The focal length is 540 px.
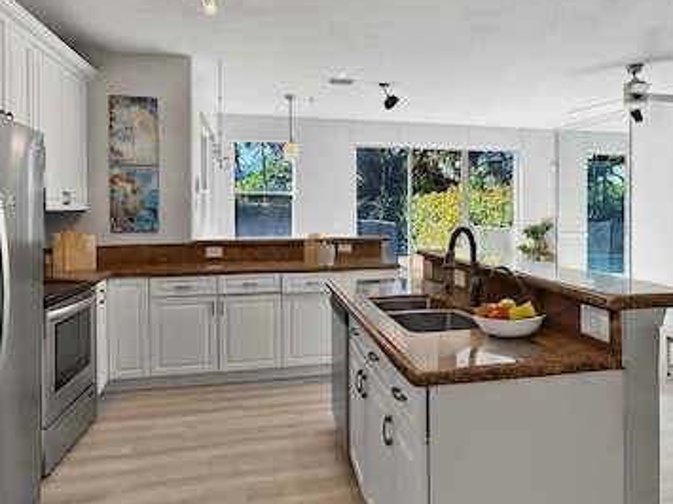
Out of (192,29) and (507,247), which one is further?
(507,247)

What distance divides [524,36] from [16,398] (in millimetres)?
3872

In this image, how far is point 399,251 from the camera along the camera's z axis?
331 inches

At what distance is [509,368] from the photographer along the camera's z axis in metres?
1.63

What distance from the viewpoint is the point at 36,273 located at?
251cm

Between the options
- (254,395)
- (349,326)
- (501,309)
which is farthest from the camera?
(254,395)

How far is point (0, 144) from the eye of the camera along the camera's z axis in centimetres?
210

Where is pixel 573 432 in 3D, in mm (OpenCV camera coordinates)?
(739, 553, 1686)

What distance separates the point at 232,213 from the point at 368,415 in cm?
586

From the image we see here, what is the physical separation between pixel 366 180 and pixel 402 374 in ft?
21.9

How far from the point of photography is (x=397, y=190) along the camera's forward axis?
27.5 ft

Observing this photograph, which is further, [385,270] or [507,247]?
[507,247]

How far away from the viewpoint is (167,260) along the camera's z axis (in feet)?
15.9

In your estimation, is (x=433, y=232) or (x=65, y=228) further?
(x=433, y=232)

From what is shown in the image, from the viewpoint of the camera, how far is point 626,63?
4.64 metres

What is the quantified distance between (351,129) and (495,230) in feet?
9.48

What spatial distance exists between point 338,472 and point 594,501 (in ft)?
5.10

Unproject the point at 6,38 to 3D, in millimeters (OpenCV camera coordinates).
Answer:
(-1808, -1192, 3059)

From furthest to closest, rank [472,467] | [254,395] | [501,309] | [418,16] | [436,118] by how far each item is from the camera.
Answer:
1. [436,118]
2. [254,395]
3. [418,16]
4. [501,309]
5. [472,467]

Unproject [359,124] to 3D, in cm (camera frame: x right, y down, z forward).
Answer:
(37, -195, 803)

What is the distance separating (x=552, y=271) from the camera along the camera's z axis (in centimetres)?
228

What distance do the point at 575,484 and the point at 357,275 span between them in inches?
127

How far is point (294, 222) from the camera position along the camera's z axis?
8019 mm
